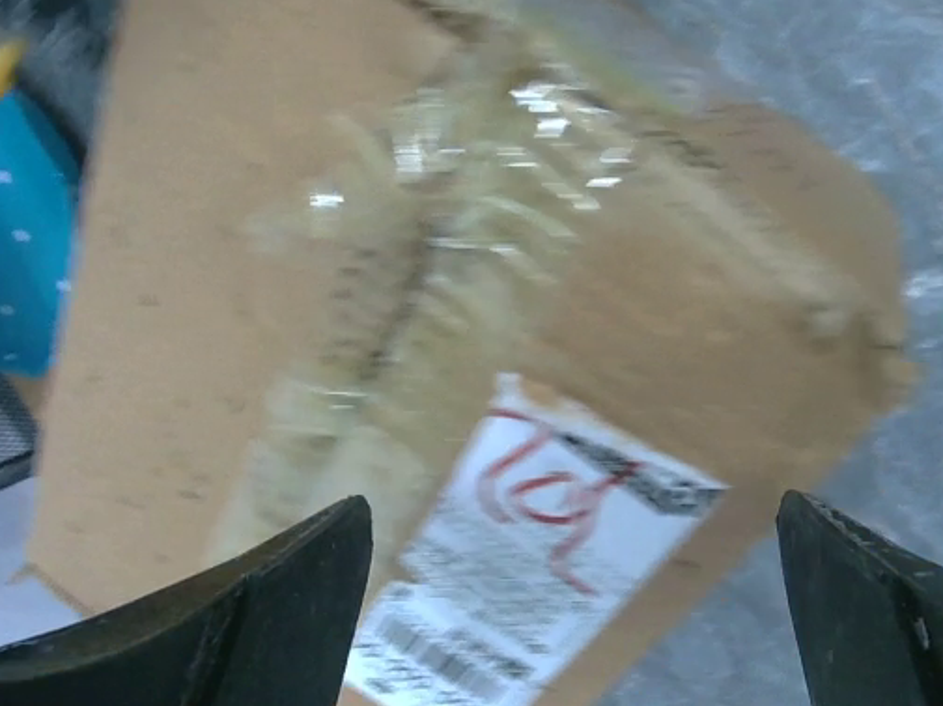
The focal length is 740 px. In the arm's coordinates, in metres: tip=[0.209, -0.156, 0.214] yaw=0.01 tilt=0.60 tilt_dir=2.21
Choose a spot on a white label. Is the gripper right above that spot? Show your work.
White label: at (557, 516)
Going straight down, the gripper lands at: (604, 476)
Offset right in the image ≈ -0.012 m
Offset up in the image ≈ -0.013 m
Image right, in the arm's axes = (cos(yaw), sin(yaw)) = (cos(0.01), sin(0.01)) = (1.000, 0.010)
Image up, in the arm's axes = (-sin(yaw), cos(yaw)) = (-0.010, 1.000)
Move = offset right * image right + offset up * image up = -0.012 * (1.000, 0.010) + (-0.013) * (-0.010, 1.000) = (-0.012, -0.013) m
New position = tip + move = (0.209, -0.156) + (-0.012, -0.013) = (0.197, -0.169) m
Distance to move = sqrt((-0.012)^2 + (-0.013)^2) = 0.018 m
Lined up (within 0.02 m)? 0.018 < 0.02, so yes
